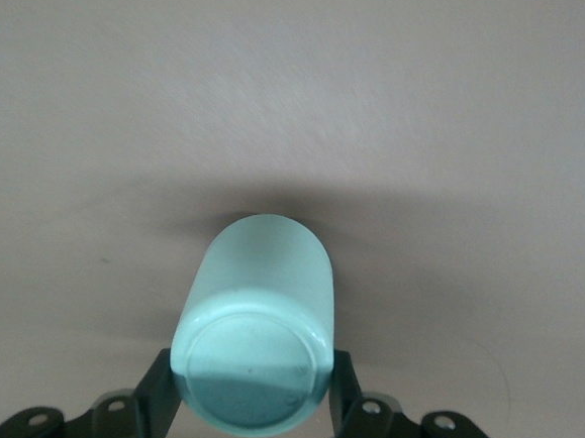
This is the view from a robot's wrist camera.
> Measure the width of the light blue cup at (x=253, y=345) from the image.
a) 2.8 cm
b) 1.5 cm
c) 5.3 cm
c
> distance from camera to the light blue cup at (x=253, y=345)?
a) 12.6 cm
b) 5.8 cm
a
